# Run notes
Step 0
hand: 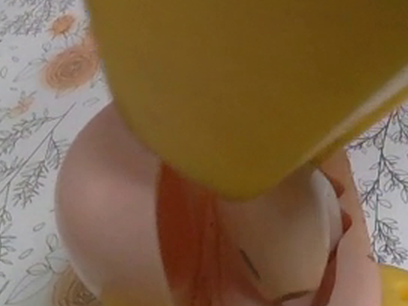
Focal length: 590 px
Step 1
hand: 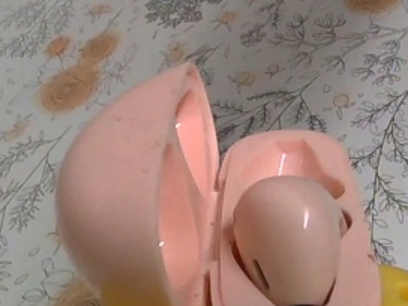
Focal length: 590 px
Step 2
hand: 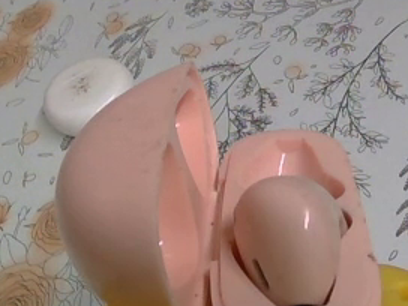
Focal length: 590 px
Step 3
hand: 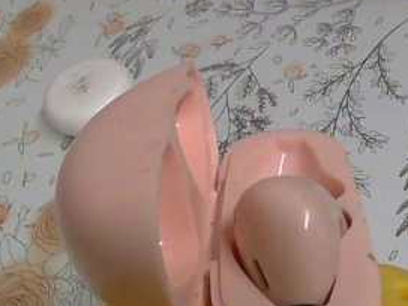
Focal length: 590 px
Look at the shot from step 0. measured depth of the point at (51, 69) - 0.42 m
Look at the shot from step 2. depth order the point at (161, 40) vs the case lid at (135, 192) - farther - The point at (161, 40)
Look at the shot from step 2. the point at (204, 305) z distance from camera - 0.07 m
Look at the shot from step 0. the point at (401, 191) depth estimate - 0.28 m
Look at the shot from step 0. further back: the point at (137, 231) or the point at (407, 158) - The point at (407, 158)
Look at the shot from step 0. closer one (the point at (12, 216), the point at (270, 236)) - The point at (270, 236)
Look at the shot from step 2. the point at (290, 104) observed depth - 0.30 m
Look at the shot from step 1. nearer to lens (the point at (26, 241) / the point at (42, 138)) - The point at (26, 241)
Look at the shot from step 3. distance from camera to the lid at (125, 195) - 0.07 m
